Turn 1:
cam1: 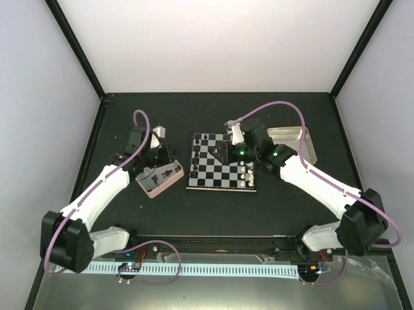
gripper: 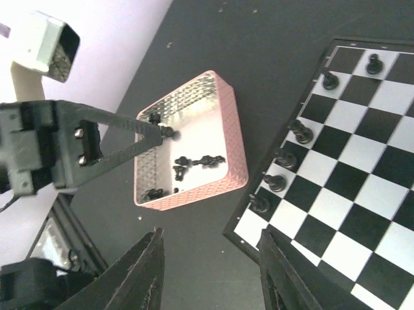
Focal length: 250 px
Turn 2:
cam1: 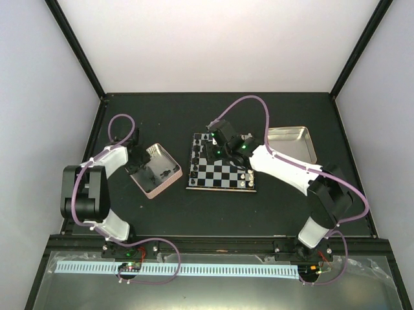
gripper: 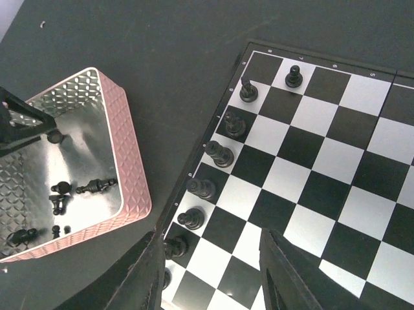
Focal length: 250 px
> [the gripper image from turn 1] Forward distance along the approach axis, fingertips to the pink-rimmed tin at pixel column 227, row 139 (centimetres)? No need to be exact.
23 centimetres
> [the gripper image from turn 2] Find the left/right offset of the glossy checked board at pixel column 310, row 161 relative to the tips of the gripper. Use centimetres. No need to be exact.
right: 9 centimetres
